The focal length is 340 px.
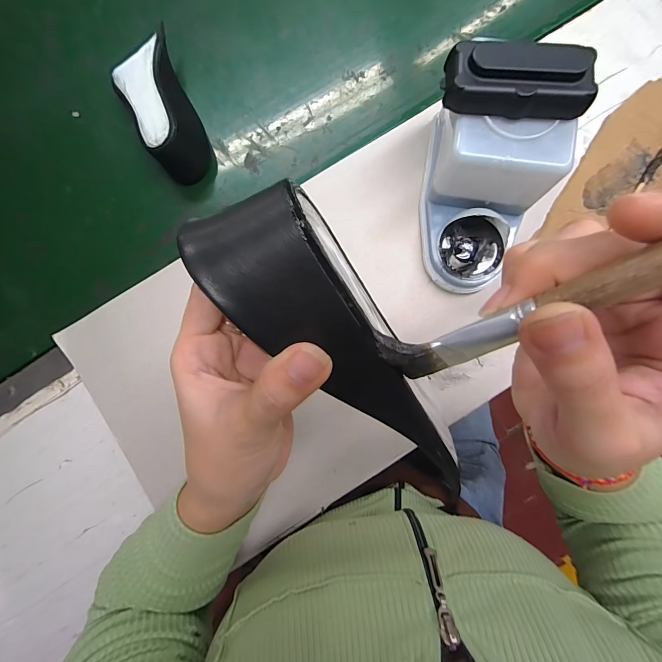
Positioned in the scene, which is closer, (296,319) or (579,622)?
(296,319)

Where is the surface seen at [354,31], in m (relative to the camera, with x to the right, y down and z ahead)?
(0.029, -0.367, 0.411)

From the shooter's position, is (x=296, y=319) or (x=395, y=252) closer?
(x=296, y=319)

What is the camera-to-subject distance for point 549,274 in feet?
0.360

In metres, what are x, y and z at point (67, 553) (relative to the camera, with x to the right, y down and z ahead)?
(-0.278, 0.235, 0.354)

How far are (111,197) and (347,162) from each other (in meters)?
0.287

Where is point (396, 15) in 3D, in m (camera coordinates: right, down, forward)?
(0.080, -0.387, 0.412)

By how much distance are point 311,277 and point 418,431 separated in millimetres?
83

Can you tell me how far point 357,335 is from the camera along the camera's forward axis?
0.135m

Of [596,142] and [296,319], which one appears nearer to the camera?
[296,319]

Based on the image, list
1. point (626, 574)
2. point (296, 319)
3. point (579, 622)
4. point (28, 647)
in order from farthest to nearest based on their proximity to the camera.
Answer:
point (28, 647)
point (626, 574)
point (579, 622)
point (296, 319)

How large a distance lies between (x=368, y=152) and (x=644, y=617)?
1.421 ft

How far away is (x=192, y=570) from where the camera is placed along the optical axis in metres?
0.216

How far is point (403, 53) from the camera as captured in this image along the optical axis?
40.4cm

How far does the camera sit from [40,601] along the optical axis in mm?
351

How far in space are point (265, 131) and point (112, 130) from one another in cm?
18.6

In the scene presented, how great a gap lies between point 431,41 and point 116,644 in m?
0.626

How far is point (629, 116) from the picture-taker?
36.0 cm

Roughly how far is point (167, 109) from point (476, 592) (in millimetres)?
493

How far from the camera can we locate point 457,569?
0.208 meters

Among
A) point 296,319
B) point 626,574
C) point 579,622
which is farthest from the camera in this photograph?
point 626,574

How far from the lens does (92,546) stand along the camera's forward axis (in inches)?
13.95

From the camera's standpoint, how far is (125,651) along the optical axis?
0.670ft
